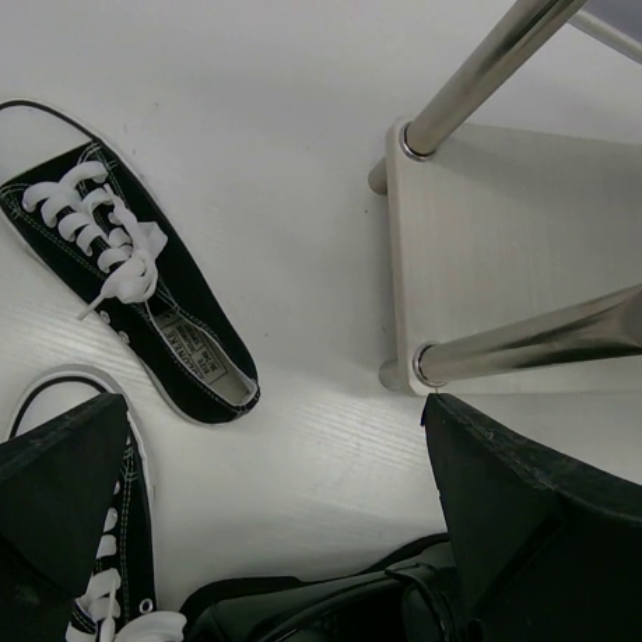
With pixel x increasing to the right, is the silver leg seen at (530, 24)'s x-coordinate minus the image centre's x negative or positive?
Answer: positive
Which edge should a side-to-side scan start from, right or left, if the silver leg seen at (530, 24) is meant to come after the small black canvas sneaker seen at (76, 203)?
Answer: left
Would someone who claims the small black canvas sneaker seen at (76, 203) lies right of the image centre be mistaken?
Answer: yes
